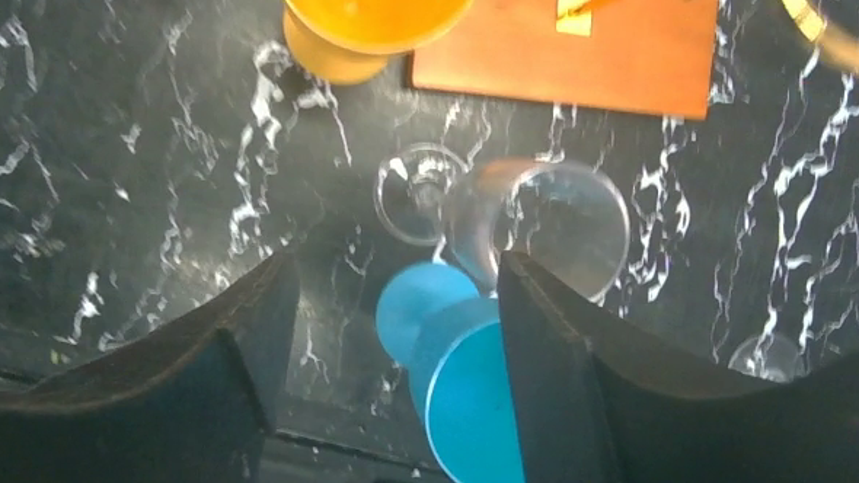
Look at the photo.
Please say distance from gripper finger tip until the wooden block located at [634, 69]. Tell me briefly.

It's 337 mm.

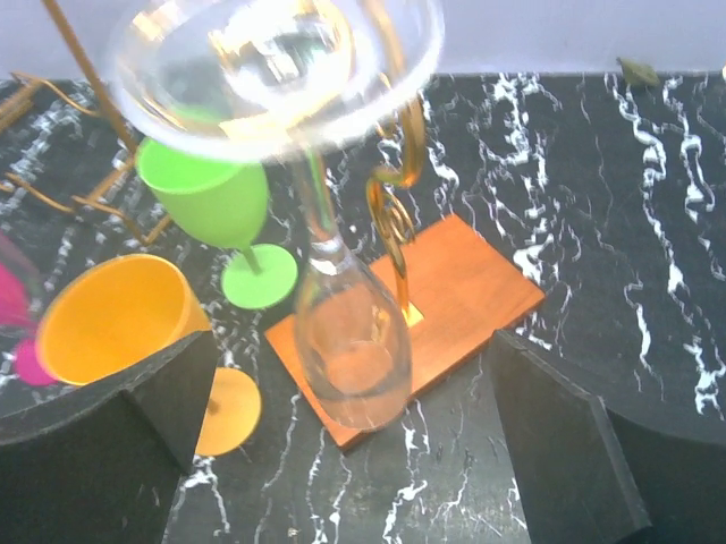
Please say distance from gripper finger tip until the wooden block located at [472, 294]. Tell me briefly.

It's 292 mm.

